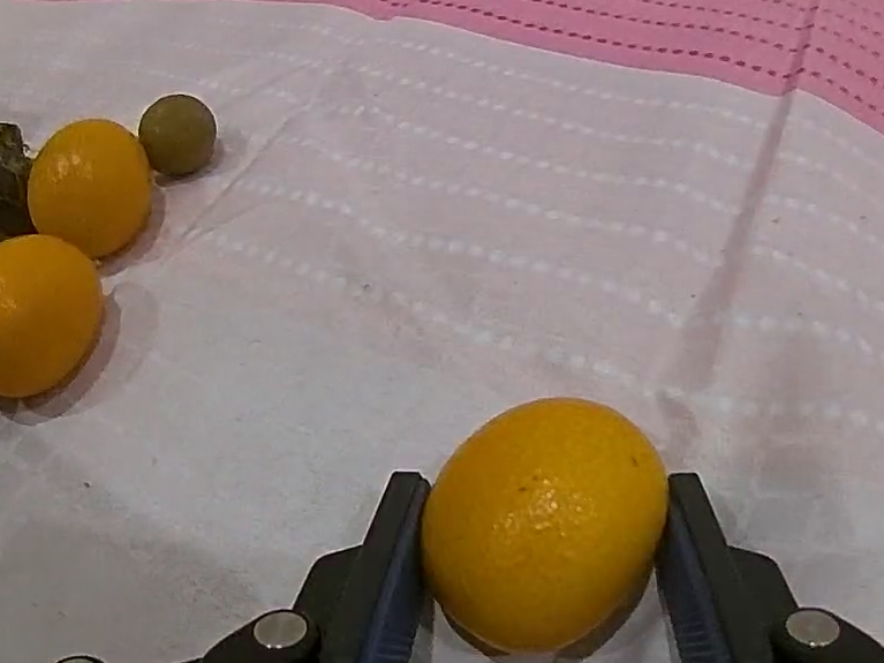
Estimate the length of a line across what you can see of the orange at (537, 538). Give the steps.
True size: about 4.2 cm
Edges: (451, 625), (642, 433)
Size in pixels = sqrt((642 - 451)^2 + (625 - 433)^2) = 271 px
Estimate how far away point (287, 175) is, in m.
0.188
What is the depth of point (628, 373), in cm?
14.5
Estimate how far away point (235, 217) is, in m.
0.178
